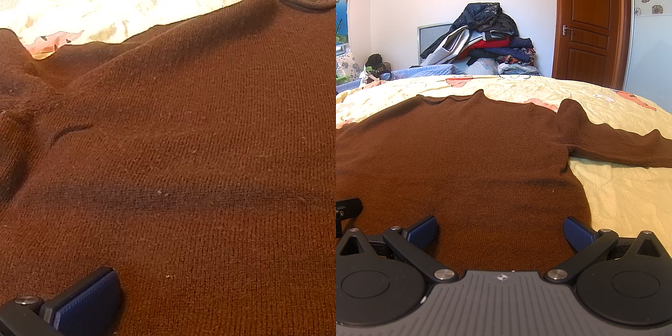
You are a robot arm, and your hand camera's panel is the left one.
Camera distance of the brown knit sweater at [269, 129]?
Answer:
0.200 m
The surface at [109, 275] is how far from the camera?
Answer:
0.137 m
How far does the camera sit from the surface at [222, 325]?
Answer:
0.131 m
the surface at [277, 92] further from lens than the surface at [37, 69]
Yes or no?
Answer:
No
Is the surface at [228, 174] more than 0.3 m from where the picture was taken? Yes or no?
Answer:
No
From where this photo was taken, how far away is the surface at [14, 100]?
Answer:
0.244 m
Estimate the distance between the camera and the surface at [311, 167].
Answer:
0.176 m
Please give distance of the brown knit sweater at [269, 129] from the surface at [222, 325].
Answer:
0.100 m
